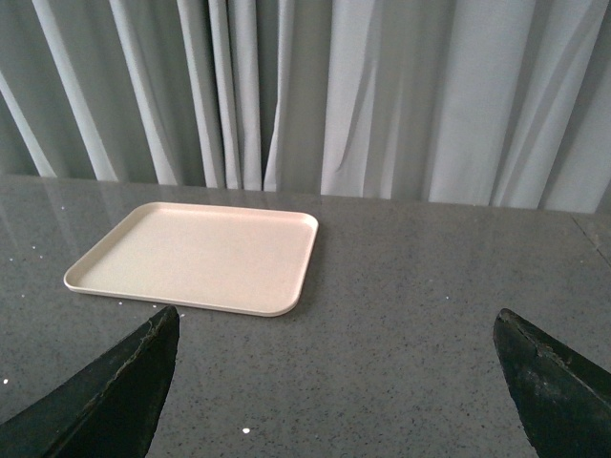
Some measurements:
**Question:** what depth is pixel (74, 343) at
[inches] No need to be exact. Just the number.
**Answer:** 16

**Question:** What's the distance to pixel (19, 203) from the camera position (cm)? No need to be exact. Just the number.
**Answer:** 68

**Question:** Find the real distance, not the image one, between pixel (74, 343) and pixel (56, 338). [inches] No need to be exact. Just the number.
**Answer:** 1

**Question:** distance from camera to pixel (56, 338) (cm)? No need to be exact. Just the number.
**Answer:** 41

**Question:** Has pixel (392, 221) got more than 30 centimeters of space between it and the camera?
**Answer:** Yes

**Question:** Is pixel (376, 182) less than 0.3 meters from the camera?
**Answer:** No

